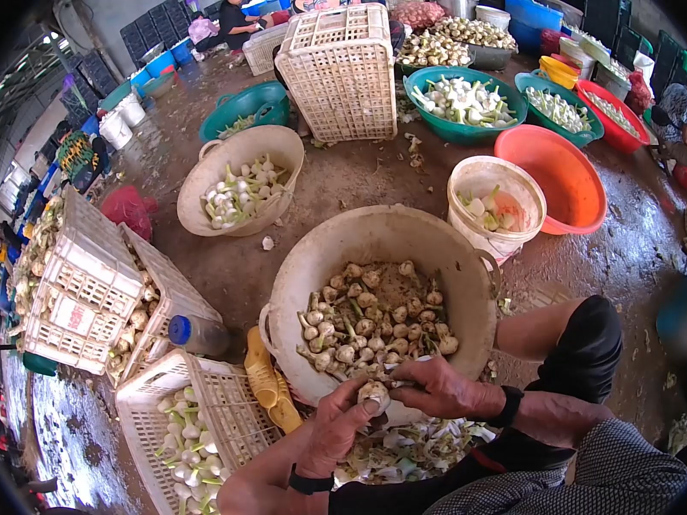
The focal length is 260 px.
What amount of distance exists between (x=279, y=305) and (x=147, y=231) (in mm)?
786

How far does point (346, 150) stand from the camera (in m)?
1.06

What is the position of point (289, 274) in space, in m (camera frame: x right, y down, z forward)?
(-0.137, 0.044, 0.664)

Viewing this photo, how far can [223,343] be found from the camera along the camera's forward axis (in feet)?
2.18

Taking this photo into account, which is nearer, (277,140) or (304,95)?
(304,95)

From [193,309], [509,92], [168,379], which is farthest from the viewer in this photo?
[509,92]

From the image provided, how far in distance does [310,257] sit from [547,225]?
2.353 ft

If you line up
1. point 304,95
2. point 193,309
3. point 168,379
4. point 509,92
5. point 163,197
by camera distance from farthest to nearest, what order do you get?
point 163,197
point 509,92
point 304,95
point 193,309
point 168,379

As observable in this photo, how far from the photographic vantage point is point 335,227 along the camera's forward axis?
0.70m

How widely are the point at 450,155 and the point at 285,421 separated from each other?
1.12m

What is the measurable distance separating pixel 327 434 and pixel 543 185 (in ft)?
3.86

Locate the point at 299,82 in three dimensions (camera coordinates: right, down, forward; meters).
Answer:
(-0.150, -0.585, 0.728)

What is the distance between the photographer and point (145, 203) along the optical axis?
1.28 meters

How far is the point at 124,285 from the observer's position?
0.48 meters

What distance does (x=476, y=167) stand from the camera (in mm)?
645

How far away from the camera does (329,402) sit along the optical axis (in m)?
0.31

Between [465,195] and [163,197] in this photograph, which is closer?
[465,195]

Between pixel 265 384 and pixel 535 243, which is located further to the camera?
pixel 535 243

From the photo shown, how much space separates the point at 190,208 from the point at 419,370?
39.73 inches

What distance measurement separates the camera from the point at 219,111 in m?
1.28

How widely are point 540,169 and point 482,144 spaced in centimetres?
28.5

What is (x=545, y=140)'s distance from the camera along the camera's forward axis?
0.78m

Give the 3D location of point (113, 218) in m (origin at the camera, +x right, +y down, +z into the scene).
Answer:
(-0.960, -0.174, 0.778)
